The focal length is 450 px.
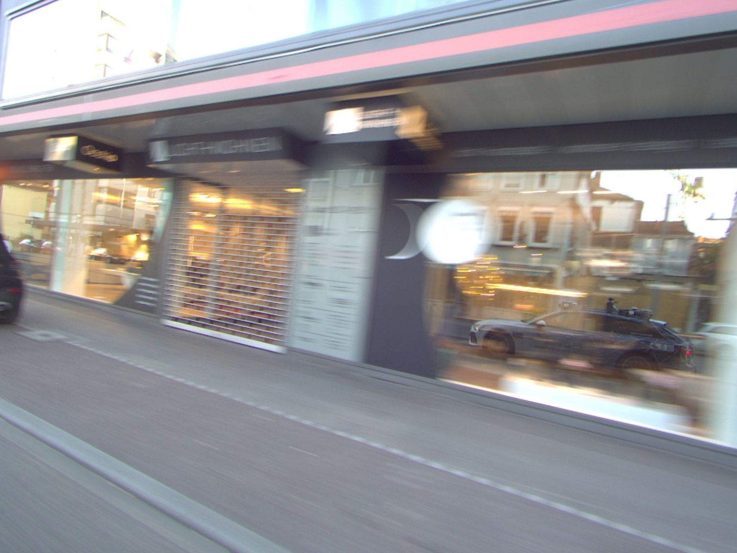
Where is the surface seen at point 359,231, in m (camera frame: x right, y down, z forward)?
(-0.13, -0.66, 6.92)

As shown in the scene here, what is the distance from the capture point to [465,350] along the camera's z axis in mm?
10572

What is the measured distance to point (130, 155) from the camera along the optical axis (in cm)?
998

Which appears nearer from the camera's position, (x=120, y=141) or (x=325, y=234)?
(x=325, y=234)

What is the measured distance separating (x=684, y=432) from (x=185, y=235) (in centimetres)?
940

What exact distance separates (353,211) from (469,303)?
20.3ft

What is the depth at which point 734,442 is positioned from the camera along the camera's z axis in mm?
4785

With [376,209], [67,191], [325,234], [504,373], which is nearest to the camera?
[376,209]

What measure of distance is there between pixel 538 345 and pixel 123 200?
43.3 feet

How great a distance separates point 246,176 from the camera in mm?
8618

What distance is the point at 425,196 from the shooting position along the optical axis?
6415mm

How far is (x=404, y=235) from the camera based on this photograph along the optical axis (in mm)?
6523

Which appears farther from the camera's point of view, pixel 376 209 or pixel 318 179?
pixel 318 179

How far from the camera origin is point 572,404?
18.9ft

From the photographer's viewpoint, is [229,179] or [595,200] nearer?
[595,200]

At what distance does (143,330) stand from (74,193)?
545 cm

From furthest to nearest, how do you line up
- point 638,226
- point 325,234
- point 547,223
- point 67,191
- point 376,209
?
point 67,191
point 547,223
point 638,226
point 325,234
point 376,209

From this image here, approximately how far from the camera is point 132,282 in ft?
36.6

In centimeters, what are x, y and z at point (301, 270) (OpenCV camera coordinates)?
(-109, -10, 741)

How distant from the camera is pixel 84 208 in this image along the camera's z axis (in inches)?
466

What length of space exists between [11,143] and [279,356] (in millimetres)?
8379

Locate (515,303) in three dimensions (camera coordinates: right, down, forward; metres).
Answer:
(3.74, 0.67, 11.71)

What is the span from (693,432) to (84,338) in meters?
8.82
